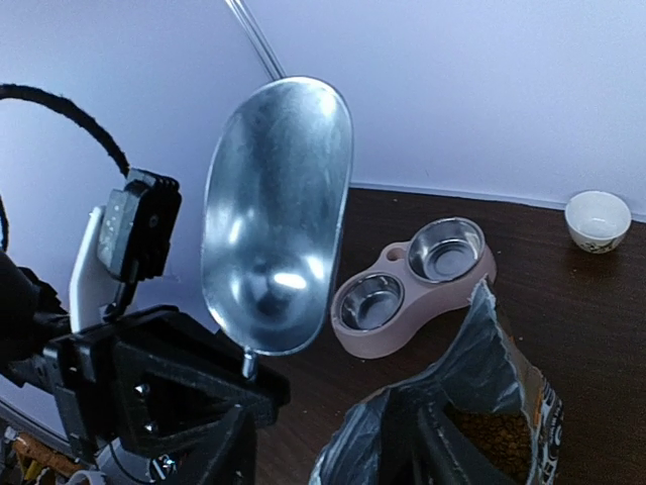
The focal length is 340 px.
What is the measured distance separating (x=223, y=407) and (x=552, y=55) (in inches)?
23.78

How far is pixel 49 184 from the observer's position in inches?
19.54

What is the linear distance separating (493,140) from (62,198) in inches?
33.14

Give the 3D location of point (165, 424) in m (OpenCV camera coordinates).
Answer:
(-0.079, 0.090, 0.137)

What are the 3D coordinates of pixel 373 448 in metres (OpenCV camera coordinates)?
(0.026, 0.117, 0.168)

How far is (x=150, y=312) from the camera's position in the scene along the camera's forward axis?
176 millimetres

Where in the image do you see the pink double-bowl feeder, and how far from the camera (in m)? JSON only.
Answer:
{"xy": [414, 283], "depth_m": 0.540}

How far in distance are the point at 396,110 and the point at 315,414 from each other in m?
0.612

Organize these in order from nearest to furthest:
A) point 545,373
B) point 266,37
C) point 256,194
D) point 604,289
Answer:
point 256,194, point 545,373, point 604,289, point 266,37

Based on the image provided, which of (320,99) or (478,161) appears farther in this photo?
(478,161)

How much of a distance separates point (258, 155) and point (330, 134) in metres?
0.033

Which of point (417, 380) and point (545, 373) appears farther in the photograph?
point (545, 373)

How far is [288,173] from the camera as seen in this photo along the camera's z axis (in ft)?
0.431

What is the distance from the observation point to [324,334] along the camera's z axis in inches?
24.07

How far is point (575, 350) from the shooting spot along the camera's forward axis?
0.374 m

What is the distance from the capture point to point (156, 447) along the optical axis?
133mm

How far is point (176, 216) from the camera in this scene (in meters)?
0.168

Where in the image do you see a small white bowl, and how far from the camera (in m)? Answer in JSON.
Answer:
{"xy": [597, 220], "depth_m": 0.465}

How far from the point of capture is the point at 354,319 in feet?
1.902
